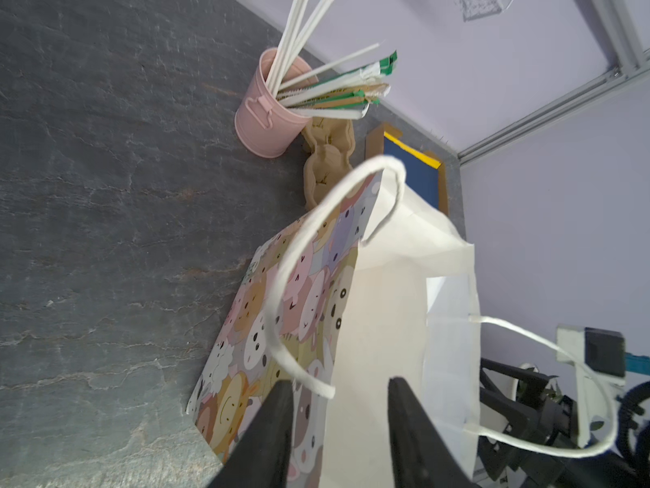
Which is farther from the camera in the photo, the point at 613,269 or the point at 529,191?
the point at 529,191

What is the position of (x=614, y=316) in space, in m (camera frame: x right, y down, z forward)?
(0.568, 0.134, 0.518)

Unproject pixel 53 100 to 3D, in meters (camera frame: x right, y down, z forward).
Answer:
(-0.306, -0.151, 0.319)

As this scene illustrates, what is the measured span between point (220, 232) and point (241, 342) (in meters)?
0.171

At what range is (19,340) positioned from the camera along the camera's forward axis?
26.8cm

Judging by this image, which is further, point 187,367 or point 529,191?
point 529,191

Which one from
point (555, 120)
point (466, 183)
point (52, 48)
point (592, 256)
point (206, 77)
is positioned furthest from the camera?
point (466, 183)

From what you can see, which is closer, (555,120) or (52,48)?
(52,48)

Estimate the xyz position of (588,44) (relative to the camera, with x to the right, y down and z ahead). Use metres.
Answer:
(0.542, -0.384, 0.537)

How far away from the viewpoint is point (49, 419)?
0.268 metres

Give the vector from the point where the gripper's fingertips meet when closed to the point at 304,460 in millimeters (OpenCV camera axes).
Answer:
(-13, 48, 39)

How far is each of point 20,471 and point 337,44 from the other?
2.401ft

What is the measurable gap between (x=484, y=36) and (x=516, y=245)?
45.7 centimetres

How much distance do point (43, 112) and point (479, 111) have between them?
0.850 metres

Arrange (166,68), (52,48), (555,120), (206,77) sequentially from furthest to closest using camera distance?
(555,120) → (206,77) → (166,68) → (52,48)

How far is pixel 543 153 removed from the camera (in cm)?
68.2

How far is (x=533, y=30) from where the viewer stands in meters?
0.529

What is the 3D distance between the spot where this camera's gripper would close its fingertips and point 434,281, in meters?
0.185

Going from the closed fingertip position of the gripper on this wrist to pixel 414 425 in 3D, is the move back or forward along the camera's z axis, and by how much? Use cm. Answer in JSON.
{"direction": "back", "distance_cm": 2.3}

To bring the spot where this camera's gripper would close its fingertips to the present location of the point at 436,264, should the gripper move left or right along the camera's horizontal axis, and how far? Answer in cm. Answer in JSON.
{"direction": "right", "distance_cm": 10.0}

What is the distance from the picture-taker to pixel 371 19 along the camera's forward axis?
0.535 m

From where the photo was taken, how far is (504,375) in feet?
1.038

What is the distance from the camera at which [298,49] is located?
371 millimetres

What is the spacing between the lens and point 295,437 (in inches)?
5.83

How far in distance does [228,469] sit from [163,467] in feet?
1.106

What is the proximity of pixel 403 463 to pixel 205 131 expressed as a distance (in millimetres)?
440

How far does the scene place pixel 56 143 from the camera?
0.312 metres
